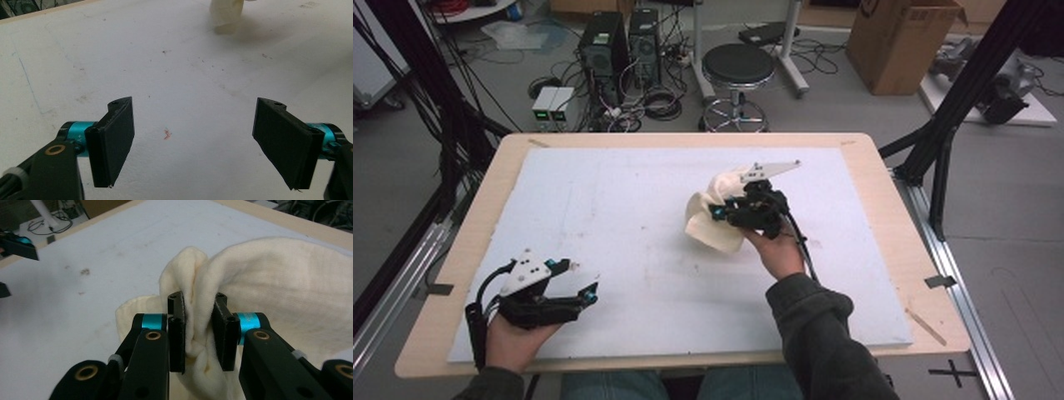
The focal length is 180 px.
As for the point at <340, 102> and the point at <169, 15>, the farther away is the point at <169, 15>.
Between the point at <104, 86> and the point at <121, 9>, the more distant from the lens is the point at <121, 9>.
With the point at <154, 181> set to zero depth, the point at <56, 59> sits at 106 mm.
